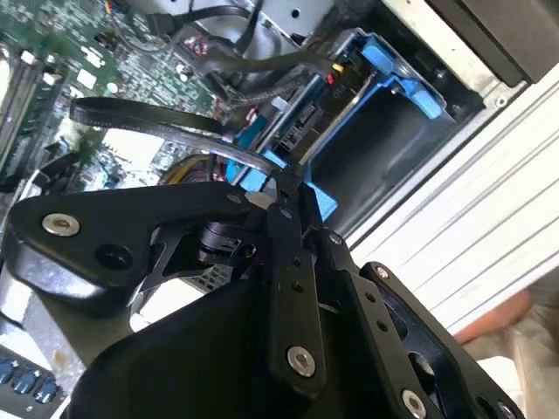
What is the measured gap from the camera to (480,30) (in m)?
0.141

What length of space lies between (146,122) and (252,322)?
3.91 inches

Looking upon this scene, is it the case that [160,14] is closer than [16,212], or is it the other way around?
[16,212]

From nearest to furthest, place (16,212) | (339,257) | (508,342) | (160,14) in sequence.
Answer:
(16,212), (339,257), (160,14), (508,342)

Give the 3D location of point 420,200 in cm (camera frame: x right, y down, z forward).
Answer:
(14.9, -0.9, 36.2)

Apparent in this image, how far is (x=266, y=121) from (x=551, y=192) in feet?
1.017

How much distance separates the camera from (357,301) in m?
0.087

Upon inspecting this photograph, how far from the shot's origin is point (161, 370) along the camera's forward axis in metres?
0.058

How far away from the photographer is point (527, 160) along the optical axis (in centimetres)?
33.5

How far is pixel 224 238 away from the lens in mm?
104

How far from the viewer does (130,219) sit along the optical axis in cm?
7.9

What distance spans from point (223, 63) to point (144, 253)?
0.085m

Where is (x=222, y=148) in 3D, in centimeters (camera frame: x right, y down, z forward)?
(-2.4, -2.6, 14.8)

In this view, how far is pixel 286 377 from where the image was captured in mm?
59

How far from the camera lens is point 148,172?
0.337m

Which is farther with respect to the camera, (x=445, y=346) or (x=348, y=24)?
(x=348, y=24)

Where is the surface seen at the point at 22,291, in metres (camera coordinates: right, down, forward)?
(-0.048, 0.016, 0.064)

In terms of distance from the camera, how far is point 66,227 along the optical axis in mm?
69

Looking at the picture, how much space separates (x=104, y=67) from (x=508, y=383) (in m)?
0.690

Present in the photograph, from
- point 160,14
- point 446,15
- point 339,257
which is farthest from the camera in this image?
point 160,14

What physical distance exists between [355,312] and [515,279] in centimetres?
41.4

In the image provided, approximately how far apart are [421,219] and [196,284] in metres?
0.259

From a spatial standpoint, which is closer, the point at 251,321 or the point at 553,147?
the point at 251,321
